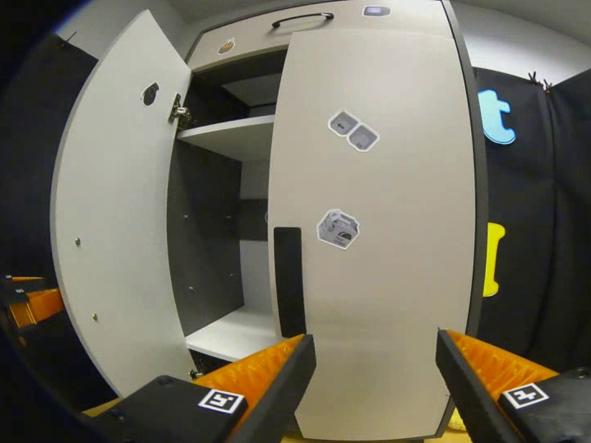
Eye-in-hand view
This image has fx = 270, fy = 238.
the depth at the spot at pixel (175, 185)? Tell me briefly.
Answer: Maybe 46.0 cm.
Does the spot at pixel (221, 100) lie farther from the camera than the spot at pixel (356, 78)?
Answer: yes
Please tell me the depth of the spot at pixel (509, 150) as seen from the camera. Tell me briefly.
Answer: I'd say 71.0 cm.
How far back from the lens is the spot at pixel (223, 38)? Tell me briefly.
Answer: About 40.5 cm from the camera.
